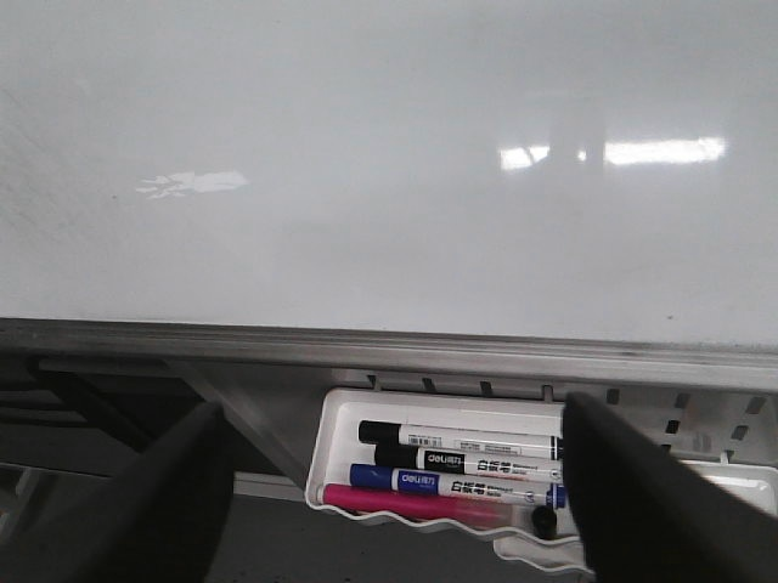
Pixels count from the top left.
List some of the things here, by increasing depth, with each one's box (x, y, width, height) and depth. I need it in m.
- pink marker: [318, 483, 195, 45]; 0.390 m
- white plastic basket: [305, 387, 473, 187]; 0.398 m
- black marker: [374, 443, 188, 40]; 0.407 m
- black marker: [359, 420, 204, 40]; 0.410 m
- blue marker: [350, 464, 216, 45]; 0.418 m

